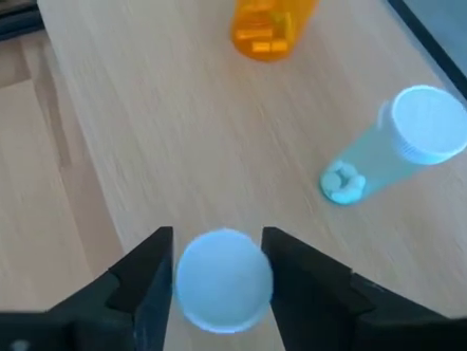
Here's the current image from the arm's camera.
(1) which way does the bottle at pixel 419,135 need to move to get to the white cap at pixel 224,274? left or right? Answer in JSON.
Solution: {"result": "left"}
(2) Can you tell me if the white cap at pixel 224,274 is narrow enough for a gripper that opens to 0.06 m? Answer in JSON.
Solution: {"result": true}
(3) In the image, should the bottle move up or down to reach the white cap at pixel 224,274? Answer in JSON.
Solution: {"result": "down"}
